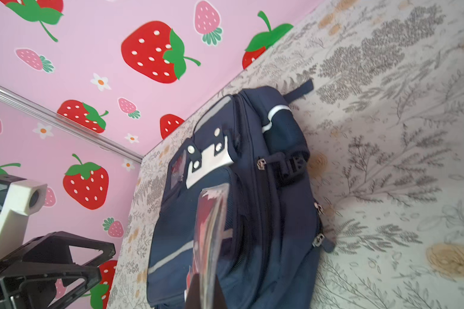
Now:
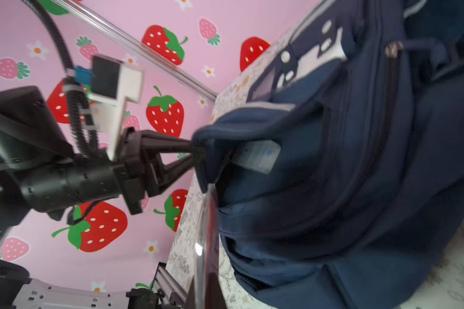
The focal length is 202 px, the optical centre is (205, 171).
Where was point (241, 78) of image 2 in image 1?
[163, 146]
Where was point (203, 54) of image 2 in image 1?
[124, 124]
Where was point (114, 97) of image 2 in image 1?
moved
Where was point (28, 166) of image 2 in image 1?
moved
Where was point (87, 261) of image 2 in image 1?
out of view
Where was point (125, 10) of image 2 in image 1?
[37, 85]
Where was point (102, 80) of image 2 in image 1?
moved
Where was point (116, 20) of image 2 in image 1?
[26, 93]
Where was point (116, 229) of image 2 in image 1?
out of view
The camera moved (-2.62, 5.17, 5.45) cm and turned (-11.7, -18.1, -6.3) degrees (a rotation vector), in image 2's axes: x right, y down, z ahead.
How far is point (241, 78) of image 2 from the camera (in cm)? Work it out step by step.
In image 1: (163, 146)
Lens distortion: small, but non-square pixels can throw off triangulation
Depth by eye ≈ 73.2 cm
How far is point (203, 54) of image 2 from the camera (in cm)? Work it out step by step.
In image 1: (124, 124)
Lens distortion: small, but non-square pixels can throw off triangulation
Depth by eye ≈ 77.2 cm
